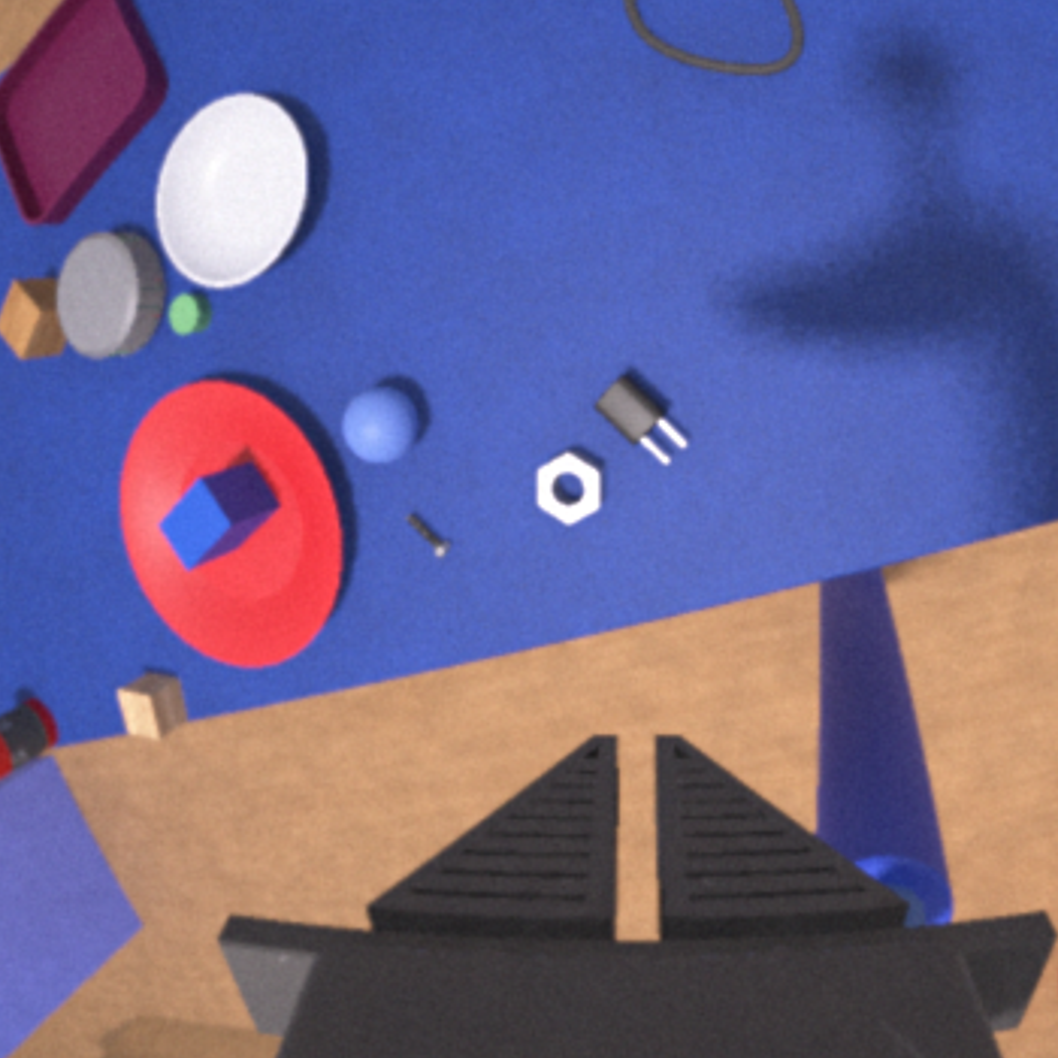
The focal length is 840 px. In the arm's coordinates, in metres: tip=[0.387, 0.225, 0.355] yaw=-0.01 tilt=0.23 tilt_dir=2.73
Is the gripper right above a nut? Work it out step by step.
Nut: at (560, 500)
Where the gripper would land: (757, 472)
Offset right in the picture ~ -0.105 m
Offset up in the picture ~ -0.017 m
Picture right, in the arm's axes = (cos(yaw), sin(yaw)) = (cos(-0.01), sin(-0.01)) = (1.000, -0.010)
Picture up, in the arm's axes = (-sin(yaw), cos(yaw)) = (0.010, 1.000)
Move = offset right * picture right + offset up * picture up = -0.105 * (1.000, -0.010) + (-0.017) * (0.010, 1.000) = (-0.105, -0.016) m
New position = tip + move = (0.387, 0.225) + (-0.105, -0.016) = (0.282, 0.209) m
Distance to move = sqrt((-0.105)**2 + (-0.016)**2) = 0.106 m
Lined up (within 0.02 m)? 0.106 >= 0.02, so no
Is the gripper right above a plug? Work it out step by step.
Plug: at (633, 412)
Where the gripper would land: (757, 472)
Offset right in the picture ~ -0.062 m
Offset up in the picture ~ 0.032 m
Picture right, in the arm's axes = (cos(yaw), sin(yaw)) = (cos(-0.01), sin(-0.01)) = (1.000, -0.010)
Picture up, in the arm's axes = (-sin(yaw), cos(yaw)) = (0.010, 1.000)
Move = offset right * picture right + offset up * picture up = -0.062 * (1.000, -0.010) + 0.032 * (0.010, 1.000) = (-0.062, 0.033) m
New position = tip + move = (0.387, 0.225) + (-0.062, 0.033) = (0.325, 0.258) m
Distance to move = sqrt((-0.062)**2 + 0.033**2) = 0.070 m
Lined up (within 0.02 m)? 0.070 >= 0.02, so no
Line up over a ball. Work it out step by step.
Ball: at (379, 424)
Where the gripper would land: (757, 472)
Offset right in the picture ~ -0.197 m
Offset up in the picture ~ 0.028 m
Picture right, in the arm's axes = (cos(yaw), sin(yaw)) = (cos(-0.01), sin(-0.01)) = (1.000, -0.010)
Picture up, in the arm's axes = (-sin(yaw), cos(yaw)) = (0.010, 1.000)
Move = offset right * picture right + offset up * picture up = -0.197 * (1.000, -0.010) + 0.028 * (0.010, 1.000) = (-0.197, 0.030) m
New position = tip + move = (0.387, 0.225) + (-0.197, 0.030) = (0.190, 0.255) m
Distance to move = sqrt((-0.197)**2 + 0.030**2) = 0.199 m
Already lined up (within 0.02 m)? 0.199 >= 0.02, so no
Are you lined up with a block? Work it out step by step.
Block: at (219, 515)
Where the gripper would land: (757, 472)
Offset right in the picture ~ -0.302 m
Offset up in the picture ~ -0.021 m
Picture right, in the arm's axes = (cos(yaw), sin(yaw)) = (cos(-0.01), sin(-0.01)) = (1.000, -0.010)
Picture up, in the arm's axes = (-sin(yaw), cos(yaw)) = (0.010, 1.000)
Move = offset right * picture right + offset up * picture up = -0.302 * (1.000, -0.010) + (-0.021) * (0.010, 1.000) = (-0.302, -0.018) m
New position = tip + move = (0.387, 0.225) + (-0.302, -0.018) = (0.085, 0.207) m
Distance to move = sqrt((-0.302)**2 + (-0.018)**2) = 0.303 m
Lined up (within 0.02 m)? 0.303 >= 0.02, so no
